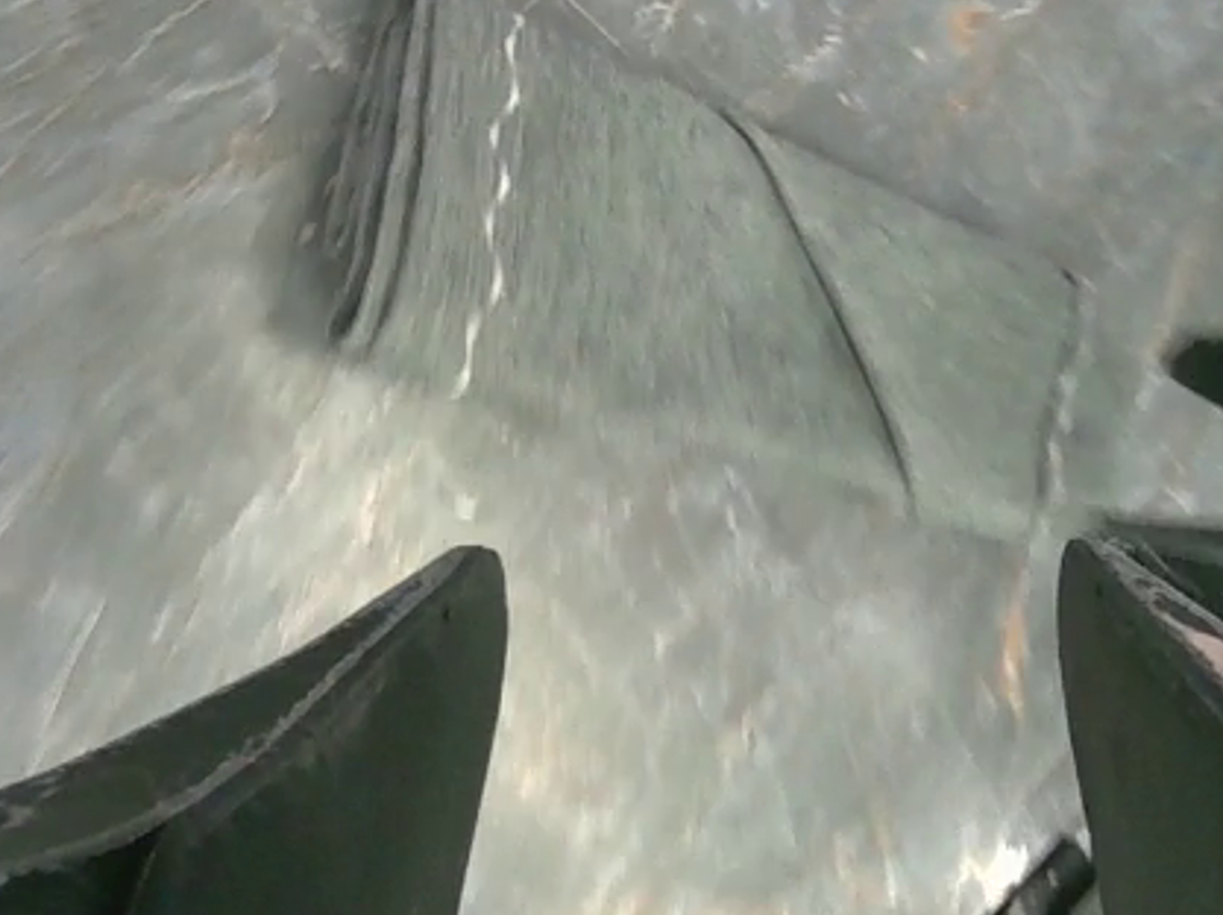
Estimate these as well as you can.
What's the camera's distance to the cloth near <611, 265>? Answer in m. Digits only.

0.30

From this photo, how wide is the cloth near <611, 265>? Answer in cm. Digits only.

8

